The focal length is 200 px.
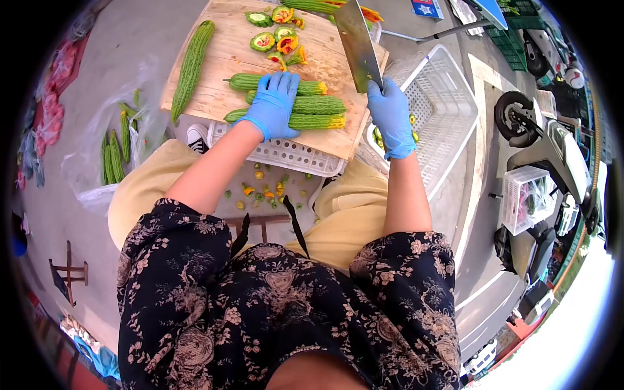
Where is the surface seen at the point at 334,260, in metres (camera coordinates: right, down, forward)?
(0.038, 0.112, 0.425)

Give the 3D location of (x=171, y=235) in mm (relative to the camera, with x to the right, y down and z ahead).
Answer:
(-191, 34, 211)

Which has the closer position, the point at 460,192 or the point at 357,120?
the point at 357,120

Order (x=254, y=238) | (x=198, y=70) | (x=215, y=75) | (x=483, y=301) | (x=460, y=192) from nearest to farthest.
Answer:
1. (x=198, y=70)
2. (x=215, y=75)
3. (x=254, y=238)
4. (x=460, y=192)
5. (x=483, y=301)

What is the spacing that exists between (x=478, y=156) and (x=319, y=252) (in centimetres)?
132.6

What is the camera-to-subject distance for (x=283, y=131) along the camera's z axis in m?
0.363

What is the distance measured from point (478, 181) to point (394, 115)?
1352 mm

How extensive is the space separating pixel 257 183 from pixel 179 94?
1.722 ft

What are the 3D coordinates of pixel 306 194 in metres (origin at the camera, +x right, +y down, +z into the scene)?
(-0.044, -0.062, 0.853)

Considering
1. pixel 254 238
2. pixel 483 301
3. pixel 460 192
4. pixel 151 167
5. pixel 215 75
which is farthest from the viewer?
pixel 483 301

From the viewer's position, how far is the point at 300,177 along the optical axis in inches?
32.25

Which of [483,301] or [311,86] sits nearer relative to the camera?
[311,86]

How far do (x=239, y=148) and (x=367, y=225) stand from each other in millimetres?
292

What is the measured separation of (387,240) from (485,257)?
79.06 inches

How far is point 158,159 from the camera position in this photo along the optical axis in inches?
17.24

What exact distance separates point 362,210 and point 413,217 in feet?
0.497

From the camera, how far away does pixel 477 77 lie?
30.88 inches

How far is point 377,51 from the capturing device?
0.386 m

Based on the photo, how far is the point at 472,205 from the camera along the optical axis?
1.155 metres

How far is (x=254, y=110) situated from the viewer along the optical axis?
0.327 meters

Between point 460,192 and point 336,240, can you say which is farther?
point 460,192

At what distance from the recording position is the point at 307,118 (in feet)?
1.271

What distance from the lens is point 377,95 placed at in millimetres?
266
